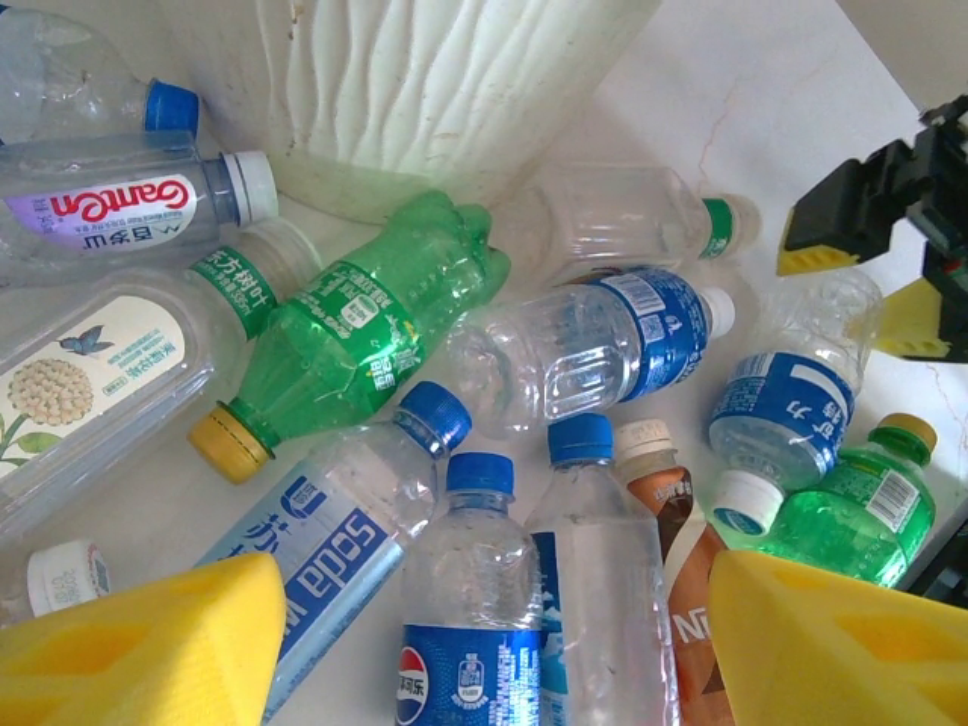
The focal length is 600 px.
L/R of the green bottle located at (363,333) w.r.t. gripper:
left
gripper advance to level with the green bottle located at (363,333):
144 mm
